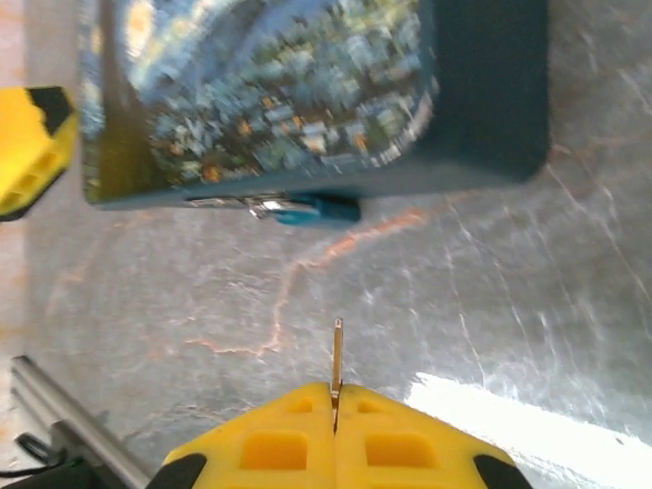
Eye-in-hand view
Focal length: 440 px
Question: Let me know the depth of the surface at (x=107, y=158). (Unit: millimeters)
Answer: About 172 mm

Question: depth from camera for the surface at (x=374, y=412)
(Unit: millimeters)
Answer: About 78 mm

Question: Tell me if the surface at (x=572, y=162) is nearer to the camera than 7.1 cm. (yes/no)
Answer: No

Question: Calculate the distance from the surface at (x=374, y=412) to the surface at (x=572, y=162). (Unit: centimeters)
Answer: About 9.6 cm

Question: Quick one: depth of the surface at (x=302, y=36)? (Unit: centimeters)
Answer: About 9.4 cm

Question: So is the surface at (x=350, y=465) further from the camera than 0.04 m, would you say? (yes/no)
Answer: Yes

